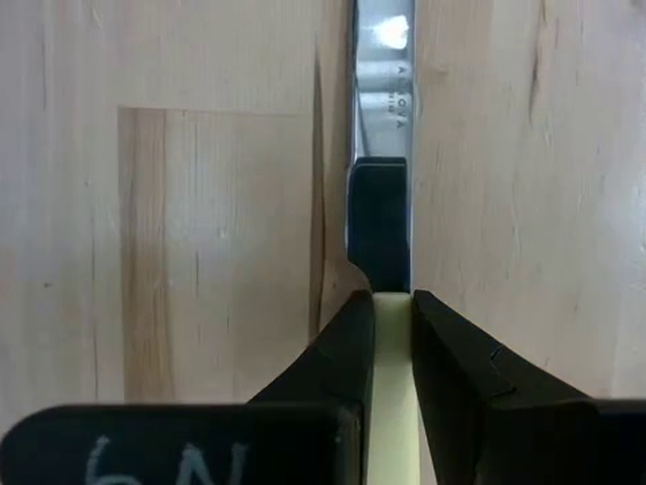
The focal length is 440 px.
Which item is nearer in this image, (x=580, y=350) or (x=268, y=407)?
(x=268, y=407)

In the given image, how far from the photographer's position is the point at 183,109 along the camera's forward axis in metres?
0.100

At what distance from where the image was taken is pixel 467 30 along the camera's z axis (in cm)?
10.4

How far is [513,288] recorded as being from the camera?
11.2 centimetres

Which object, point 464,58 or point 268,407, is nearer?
point 268,407

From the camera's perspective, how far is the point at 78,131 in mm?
99

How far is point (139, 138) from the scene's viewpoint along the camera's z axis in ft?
0.328

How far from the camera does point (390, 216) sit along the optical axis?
99 mm

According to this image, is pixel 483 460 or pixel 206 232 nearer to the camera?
pixel 483 460

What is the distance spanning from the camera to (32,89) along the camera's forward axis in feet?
0.318

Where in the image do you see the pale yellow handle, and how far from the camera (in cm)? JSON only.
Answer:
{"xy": [392, 321], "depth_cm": 9.9}

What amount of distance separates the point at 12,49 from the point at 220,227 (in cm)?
5.5

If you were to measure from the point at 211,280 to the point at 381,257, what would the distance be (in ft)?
0.130

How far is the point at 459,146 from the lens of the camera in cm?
10.7

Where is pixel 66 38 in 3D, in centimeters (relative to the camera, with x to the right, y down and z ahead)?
(-5.4, -4.3, 9.6)

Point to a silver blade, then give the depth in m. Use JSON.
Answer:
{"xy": [388, 81], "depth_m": 0.099}

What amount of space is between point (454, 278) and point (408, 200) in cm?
2.6

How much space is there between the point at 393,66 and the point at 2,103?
8.4 cm

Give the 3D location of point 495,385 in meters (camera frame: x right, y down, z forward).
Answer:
(0.025, 0.021, 0.063)
